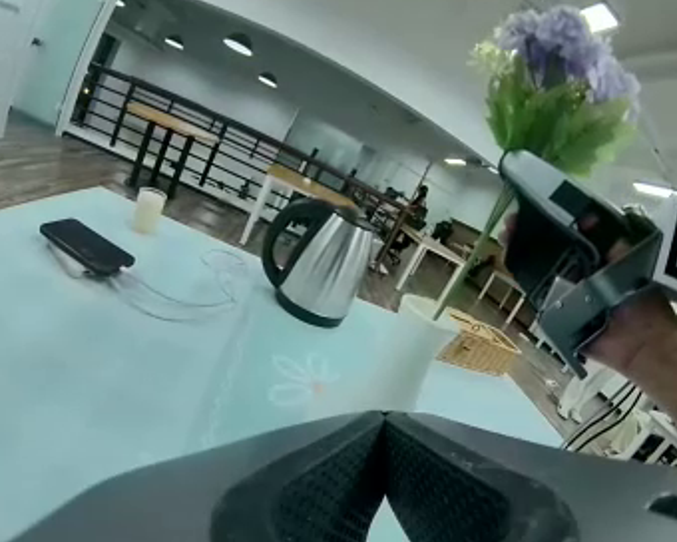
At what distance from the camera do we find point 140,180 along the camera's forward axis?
107.97 inches

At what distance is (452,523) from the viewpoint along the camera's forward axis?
0.066 meters

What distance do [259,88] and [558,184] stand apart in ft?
15.776

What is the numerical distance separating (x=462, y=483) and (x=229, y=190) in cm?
389.9

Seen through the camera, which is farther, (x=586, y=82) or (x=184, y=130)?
(x=184, y=130)

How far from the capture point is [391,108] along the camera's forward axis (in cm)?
413.8

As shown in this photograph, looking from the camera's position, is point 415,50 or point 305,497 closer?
point 305,497

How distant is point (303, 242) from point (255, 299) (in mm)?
133

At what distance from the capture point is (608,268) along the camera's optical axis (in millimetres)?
155

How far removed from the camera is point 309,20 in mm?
2752

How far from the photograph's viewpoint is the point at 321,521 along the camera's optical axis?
0.229 feet

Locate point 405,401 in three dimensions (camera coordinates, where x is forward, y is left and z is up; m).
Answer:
(0.237, -0.054, -0.111)

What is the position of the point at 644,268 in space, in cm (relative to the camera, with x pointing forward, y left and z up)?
(14.1, -20.2, 0.2)

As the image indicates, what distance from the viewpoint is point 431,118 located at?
10.799 ft

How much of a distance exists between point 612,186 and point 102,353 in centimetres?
588.7

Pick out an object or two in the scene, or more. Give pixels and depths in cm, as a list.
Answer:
- vase (411, 349): 23.2 cm
- flowers (550, 92): 16.4 cm

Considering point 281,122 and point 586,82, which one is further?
point 281,122

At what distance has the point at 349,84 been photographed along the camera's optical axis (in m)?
3.991
